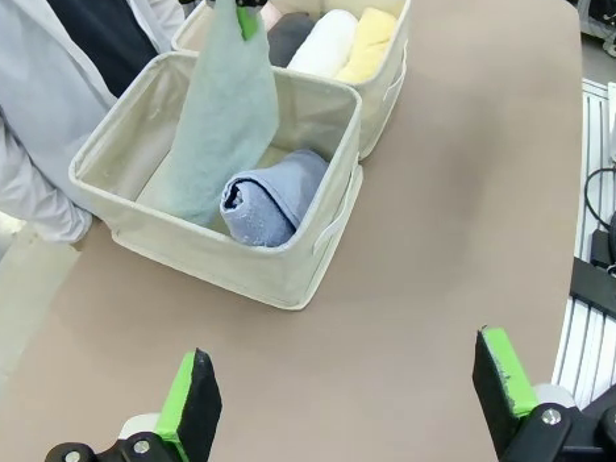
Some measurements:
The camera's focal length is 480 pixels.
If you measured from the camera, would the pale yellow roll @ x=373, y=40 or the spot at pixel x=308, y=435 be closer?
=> The spot at pixel x=308, y=435.
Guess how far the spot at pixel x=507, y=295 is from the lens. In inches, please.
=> 20.5 in.
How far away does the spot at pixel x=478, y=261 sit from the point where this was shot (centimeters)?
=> 54.4 cm.
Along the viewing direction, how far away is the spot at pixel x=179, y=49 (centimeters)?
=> 56.4 cm.
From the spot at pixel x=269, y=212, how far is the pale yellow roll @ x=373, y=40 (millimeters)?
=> 347 mm.
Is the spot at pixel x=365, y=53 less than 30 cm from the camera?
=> No.
